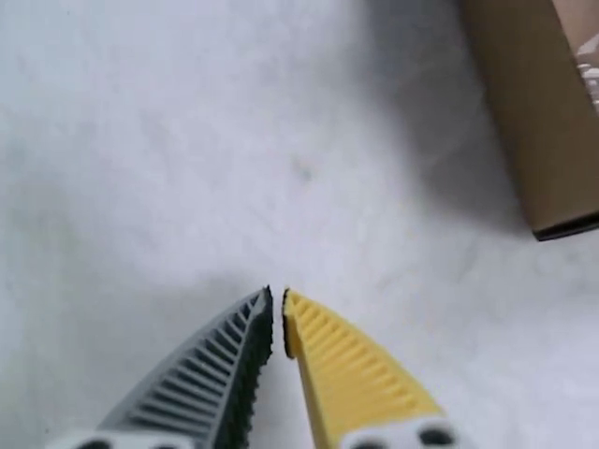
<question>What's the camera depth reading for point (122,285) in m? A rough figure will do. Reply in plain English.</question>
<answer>That's 0.16 m.</answer>
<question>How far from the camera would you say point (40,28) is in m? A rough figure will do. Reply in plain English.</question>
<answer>The depth is 0.18 m.</answer>
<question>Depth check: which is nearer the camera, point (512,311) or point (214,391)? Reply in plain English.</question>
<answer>Point (214,391) is in front.</answer>
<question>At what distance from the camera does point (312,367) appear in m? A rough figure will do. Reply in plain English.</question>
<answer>Point (312,367) sits about 0.10 m away.</answer>
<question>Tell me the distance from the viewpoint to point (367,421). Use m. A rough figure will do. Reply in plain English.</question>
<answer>Maybe 0.08 m.</answer>
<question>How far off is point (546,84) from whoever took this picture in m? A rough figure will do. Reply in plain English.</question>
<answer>The depth is 0.12 m.</answer>
